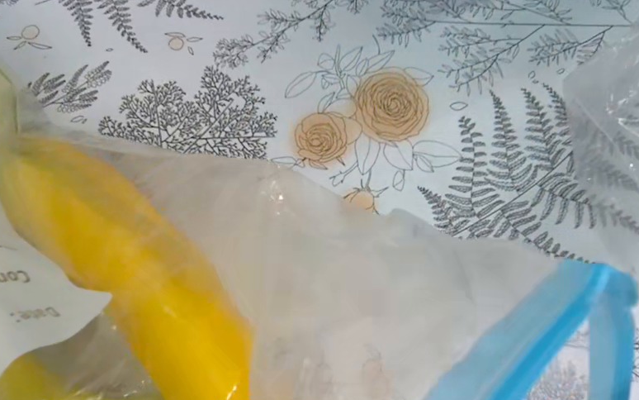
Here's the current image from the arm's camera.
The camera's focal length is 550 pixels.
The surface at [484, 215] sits 273 millimetres from the camera.
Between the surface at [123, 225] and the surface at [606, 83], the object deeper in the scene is the surface at [606, 83].
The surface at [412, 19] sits 314 millimetres from the camera.
